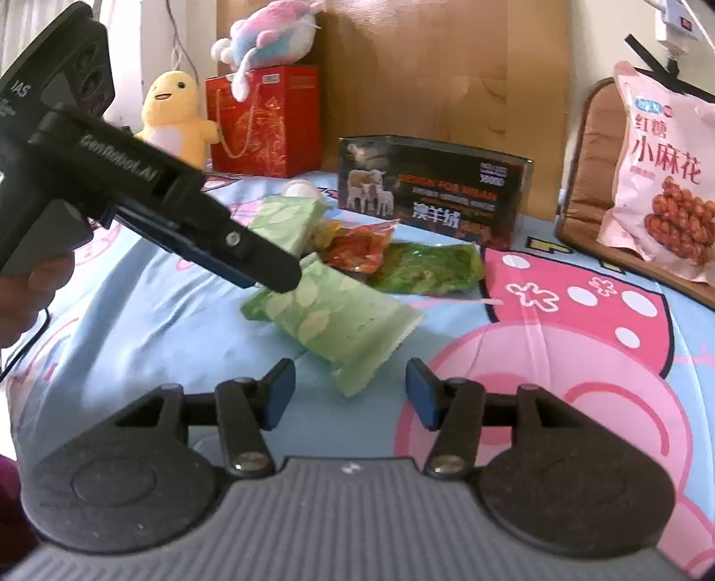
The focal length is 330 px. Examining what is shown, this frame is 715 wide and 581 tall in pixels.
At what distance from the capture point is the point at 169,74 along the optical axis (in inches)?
17.42

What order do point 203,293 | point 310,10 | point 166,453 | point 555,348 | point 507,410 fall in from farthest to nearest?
1. point 310,10
2. point 203,293
3. point 555,348
4. point 507,410
5. point 166,453

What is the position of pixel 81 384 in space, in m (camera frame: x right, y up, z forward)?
(-0.161, -0.060, 0.147)

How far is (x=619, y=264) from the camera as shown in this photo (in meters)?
0.26

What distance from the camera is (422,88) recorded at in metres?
0.44

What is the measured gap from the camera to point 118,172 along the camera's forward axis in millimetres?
90

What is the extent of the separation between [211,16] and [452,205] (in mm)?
791

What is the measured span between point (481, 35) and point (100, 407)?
56.4 cm

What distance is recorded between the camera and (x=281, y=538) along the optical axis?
0.125 ft

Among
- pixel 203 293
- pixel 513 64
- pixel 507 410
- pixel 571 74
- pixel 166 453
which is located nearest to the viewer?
pixel 166 453

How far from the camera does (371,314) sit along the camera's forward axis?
171 millimetres

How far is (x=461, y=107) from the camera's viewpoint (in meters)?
0.42

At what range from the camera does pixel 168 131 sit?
18.99 inches

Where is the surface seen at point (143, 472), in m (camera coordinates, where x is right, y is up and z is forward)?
(-0.038, -0.035, 0.046)

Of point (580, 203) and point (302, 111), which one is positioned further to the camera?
point (302, 111)

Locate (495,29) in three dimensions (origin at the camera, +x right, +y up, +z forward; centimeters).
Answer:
(20.4, 35.2, 32.1)

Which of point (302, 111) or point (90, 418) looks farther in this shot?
point (302, 111)

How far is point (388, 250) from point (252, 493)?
0.23 metres

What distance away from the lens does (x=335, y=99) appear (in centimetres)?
52.9

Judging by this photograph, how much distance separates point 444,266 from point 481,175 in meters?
0.10

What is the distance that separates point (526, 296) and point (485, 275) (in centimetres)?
3.7

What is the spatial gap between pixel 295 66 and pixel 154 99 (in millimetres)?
251
